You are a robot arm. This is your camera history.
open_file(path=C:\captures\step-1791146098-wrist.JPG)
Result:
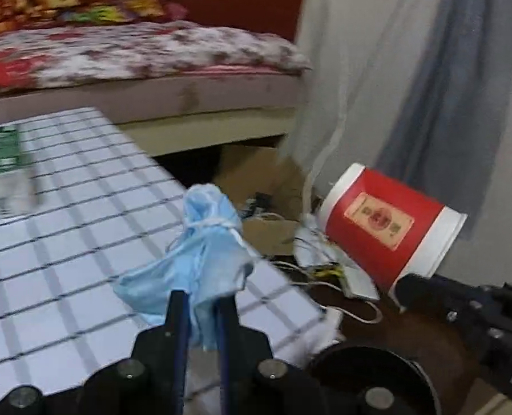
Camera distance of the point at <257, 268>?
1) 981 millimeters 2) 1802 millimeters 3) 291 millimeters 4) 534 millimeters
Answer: 3
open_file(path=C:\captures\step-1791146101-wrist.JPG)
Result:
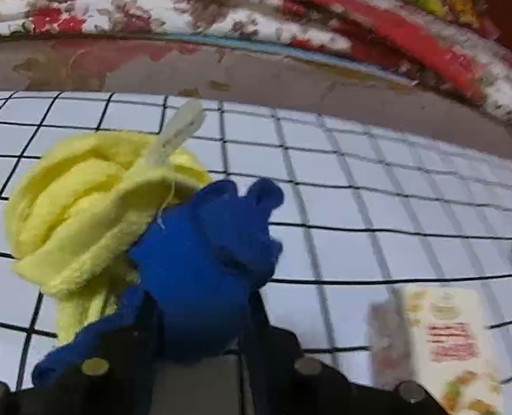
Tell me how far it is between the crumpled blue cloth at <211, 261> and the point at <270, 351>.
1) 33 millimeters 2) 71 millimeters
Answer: 1
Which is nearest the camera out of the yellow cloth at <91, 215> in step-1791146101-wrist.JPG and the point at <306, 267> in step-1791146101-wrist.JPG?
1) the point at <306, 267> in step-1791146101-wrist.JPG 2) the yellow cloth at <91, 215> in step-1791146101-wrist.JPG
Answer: 2
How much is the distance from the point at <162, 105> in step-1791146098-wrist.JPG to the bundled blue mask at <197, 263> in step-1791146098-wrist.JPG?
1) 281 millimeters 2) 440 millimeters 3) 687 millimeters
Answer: 3
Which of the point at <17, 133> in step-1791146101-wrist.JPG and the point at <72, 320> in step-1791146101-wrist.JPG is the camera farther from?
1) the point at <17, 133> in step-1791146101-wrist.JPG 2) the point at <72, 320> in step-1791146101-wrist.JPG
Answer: 1
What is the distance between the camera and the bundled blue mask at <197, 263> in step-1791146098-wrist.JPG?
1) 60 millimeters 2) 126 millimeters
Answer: 2
